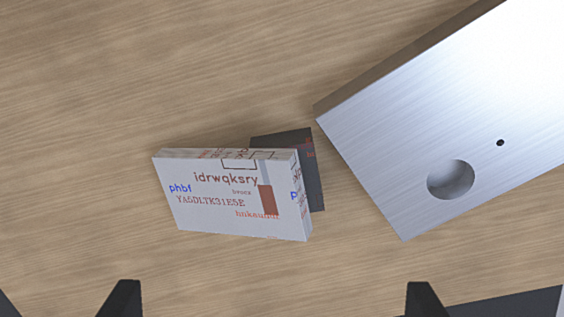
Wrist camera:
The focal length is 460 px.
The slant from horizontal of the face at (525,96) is 0°.
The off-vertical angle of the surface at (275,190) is 69°.
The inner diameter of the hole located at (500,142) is 0.5 cm.
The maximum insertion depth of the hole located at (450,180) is 1.5 cm.
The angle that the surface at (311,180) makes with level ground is 0°.
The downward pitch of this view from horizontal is 61°.
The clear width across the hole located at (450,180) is 2.9 cm.
